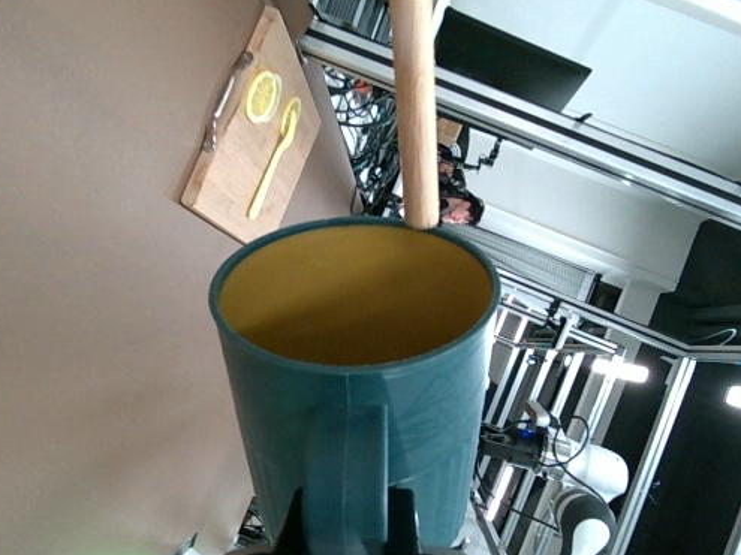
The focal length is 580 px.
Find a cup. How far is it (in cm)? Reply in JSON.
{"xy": [355, 370], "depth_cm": 13.4}
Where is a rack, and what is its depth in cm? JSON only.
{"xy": [412, 71], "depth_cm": 14.8}
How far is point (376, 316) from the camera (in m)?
0.205
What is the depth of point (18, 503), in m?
0.539
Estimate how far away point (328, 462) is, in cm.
12.6
